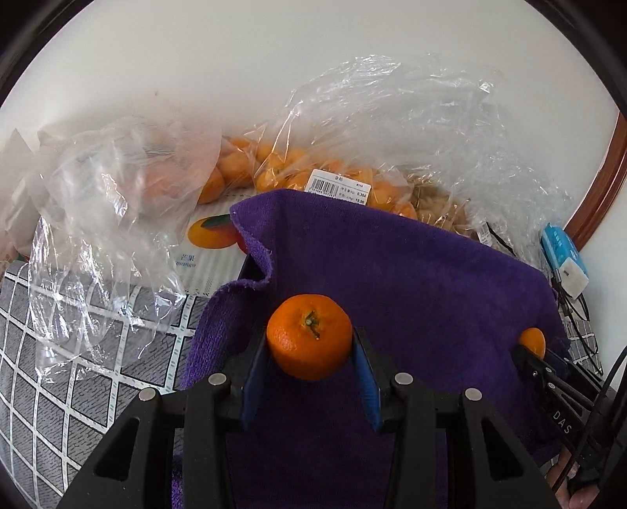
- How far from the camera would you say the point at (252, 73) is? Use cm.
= 20.1
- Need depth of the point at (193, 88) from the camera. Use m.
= 0.204
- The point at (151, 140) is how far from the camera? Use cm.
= 15.2
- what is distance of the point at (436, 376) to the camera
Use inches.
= 5.4
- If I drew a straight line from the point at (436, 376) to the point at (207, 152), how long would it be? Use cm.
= 24.9
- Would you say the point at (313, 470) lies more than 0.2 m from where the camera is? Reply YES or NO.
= NO
